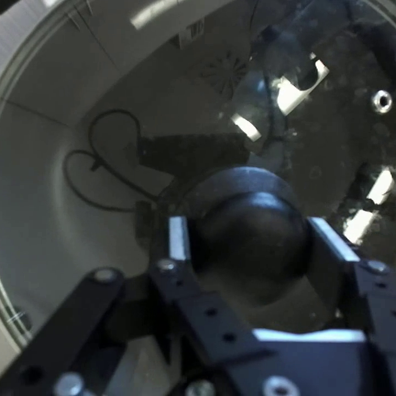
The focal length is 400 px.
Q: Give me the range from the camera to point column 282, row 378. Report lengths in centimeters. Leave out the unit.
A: 7.5
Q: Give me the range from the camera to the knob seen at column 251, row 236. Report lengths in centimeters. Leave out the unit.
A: 15.1
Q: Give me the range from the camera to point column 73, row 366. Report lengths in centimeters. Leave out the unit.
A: 8.3
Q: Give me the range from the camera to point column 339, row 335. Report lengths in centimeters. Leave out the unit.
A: 10.3
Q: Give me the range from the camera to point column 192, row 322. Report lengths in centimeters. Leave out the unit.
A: 9.3
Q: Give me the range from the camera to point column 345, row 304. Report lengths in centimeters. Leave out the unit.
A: 13.6
